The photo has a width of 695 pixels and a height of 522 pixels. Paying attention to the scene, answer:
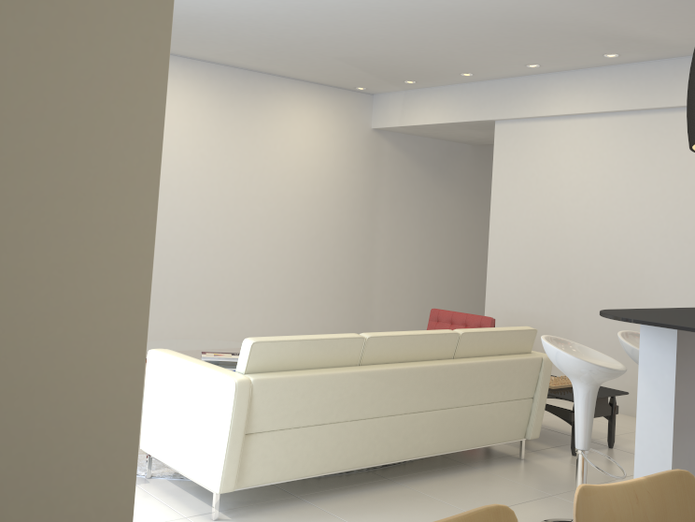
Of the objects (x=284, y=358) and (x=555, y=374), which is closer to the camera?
(x=284, y=358)

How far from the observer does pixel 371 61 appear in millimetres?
8177

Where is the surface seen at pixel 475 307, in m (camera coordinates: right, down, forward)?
(1.80, 0.64, 11.74)

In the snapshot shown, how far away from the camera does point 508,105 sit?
861 centimetres

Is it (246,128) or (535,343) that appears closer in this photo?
(535,343)

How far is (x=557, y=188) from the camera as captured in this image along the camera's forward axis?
27.0 feet

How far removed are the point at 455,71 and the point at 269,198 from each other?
2.54 m

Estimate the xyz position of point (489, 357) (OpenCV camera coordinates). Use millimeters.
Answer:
(917, 620, 5471)

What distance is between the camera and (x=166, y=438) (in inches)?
185

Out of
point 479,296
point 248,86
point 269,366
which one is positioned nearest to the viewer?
point 269,366

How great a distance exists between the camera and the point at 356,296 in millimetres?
10319

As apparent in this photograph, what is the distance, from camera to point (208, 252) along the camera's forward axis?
8930 millimetres

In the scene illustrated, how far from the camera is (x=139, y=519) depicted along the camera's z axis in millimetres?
4290

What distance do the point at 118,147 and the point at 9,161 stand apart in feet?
0.89

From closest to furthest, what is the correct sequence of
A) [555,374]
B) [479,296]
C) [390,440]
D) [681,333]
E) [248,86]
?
[681,333] < [390,440] < [555,374] < [248,86] < [479,296]

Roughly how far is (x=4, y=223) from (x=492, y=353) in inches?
161

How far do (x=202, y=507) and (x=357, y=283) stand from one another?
19.5ft

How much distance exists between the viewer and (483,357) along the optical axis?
17.9 feet

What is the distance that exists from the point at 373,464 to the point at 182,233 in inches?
175

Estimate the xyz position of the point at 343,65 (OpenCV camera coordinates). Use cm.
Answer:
(-4, -204, 852)

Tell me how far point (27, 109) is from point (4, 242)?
1.04 feet

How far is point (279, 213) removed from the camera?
31.1 feet

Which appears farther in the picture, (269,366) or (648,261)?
(648,261)
